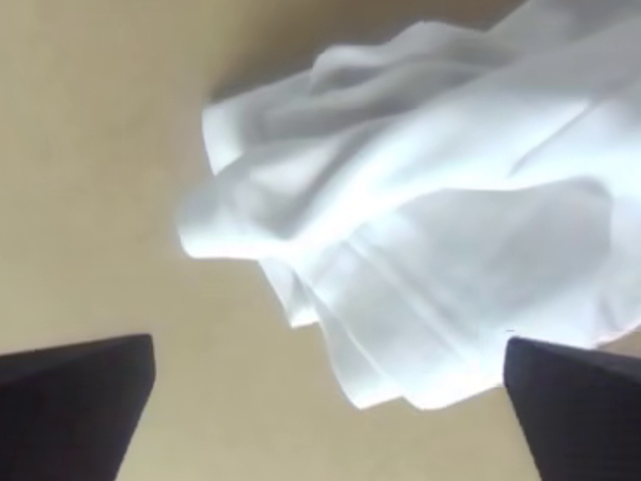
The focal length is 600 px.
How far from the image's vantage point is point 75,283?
8.97 inches

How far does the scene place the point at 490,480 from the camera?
0.22m

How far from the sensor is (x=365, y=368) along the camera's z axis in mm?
196

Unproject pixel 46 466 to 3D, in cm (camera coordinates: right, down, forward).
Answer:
(-3.8, 3.2, 7.3)

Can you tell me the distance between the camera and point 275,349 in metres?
0.22

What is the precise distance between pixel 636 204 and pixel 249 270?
0.482ft

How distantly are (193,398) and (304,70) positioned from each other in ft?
0.46

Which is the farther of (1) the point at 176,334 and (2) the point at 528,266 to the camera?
(1) the point at 176,334

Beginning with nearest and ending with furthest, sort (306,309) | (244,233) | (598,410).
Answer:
(598,410)
(244,233)
(306,309)

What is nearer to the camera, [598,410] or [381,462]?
[598,410]

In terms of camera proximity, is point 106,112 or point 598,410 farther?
point 106,112

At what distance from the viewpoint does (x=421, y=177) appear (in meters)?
0.18

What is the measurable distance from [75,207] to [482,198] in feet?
0.52

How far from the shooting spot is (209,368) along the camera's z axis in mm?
223

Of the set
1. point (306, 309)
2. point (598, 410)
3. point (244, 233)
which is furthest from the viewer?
point (306, 309)

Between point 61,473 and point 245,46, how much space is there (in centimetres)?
20.2

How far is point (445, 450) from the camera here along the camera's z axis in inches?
8.59

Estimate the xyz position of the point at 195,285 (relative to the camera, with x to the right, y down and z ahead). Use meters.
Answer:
(-0.048, 0.018, 0.228)

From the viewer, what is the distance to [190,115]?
0.780 feet

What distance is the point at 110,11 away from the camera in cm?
24.5

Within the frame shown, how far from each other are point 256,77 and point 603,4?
0.546 feet

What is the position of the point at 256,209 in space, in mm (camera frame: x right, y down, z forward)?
(-19, -9, 178)

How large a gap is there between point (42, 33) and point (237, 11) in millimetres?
93
